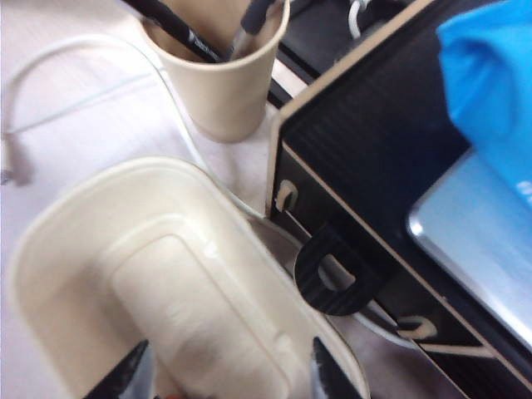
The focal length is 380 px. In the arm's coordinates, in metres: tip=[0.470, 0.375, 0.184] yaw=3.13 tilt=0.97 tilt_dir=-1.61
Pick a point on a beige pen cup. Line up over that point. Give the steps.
Beige pen cup: pixel (220, 83)
Going straight down, the gripper lands at: (246, 358)
Error right in the image ≈ -0.017 m
Error up in the image ≈ 0.126 m
Image right, in the arm's axes = (cos(yaw), sin(yaw)) = (cos(3.13), sin(3.13)) = (-1.000, 0.012)
Image up, in the arm's axes = (-sin(yaw), cos(yaw)) = (-0.012, -1.000)
Move = error right × image right + error up × image up = -0.017 × (-1.000, 0.012) + 0.126 × (-0.012, -1.000) = (0.015, -0.126) m
Target = tip + move = (0.470, 0.375) + (0.015, -0.126) = (0.485, 0.249) m
Distance to move = √(0.015² + (-0.126)²) = 0.127 m
Lined up before the move (within 0.02 m)? 0.127 ≥ 0.02, so no
